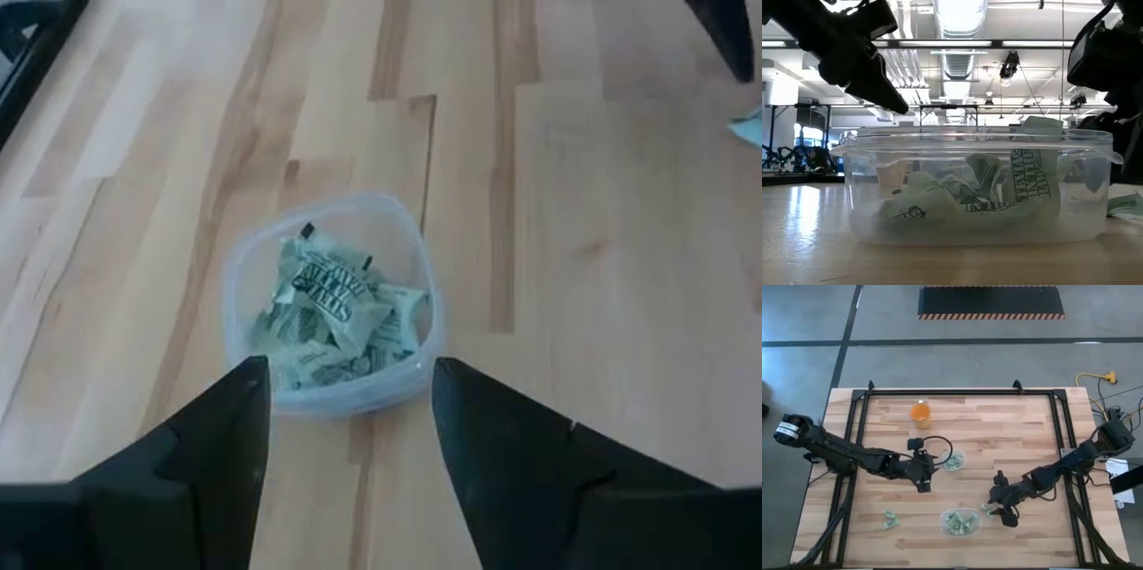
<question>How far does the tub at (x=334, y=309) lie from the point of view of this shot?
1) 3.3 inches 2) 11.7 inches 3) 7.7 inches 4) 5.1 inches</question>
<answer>3</answer>
